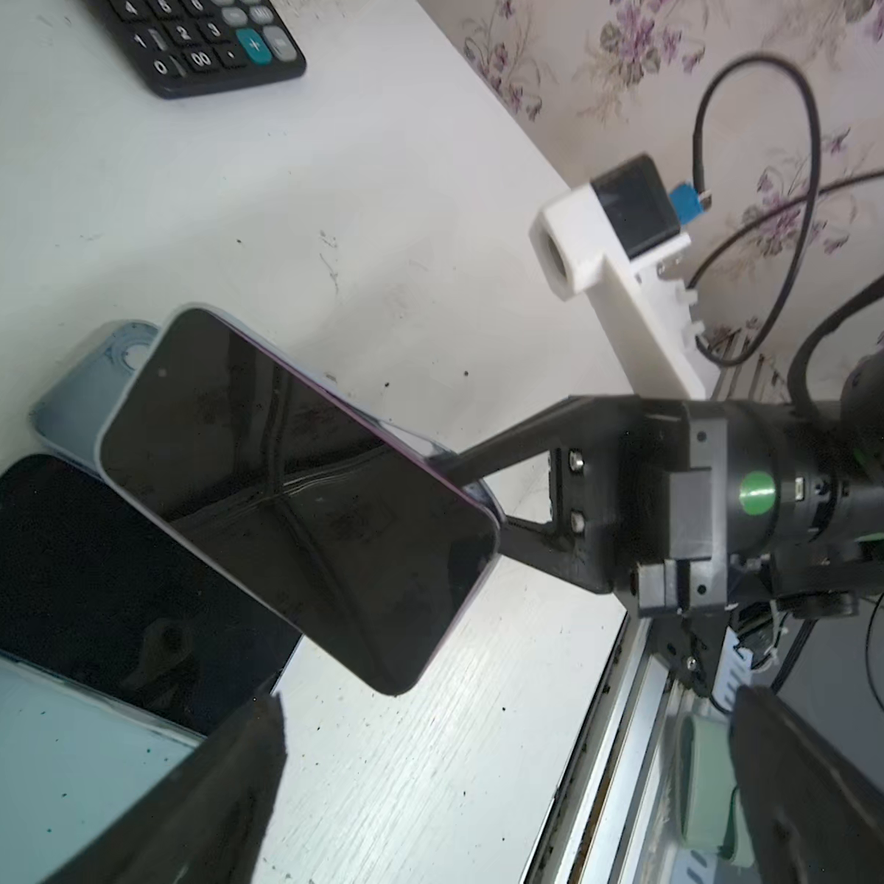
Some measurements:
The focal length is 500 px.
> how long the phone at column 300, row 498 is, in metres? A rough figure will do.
0.13
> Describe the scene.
A black robot gripper is holding a dark-screened phone at an angle over a white tabletop. Another dark-screened device and a pale blue case-like item lie beneath it, with part of a calculator at the top left. Floral wallpaper, black cables and a white bracket with a small black device are visible on the right.
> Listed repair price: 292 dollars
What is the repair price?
292 dollars
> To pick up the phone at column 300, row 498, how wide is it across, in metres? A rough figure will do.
0.07
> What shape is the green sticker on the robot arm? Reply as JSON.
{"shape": "round"}
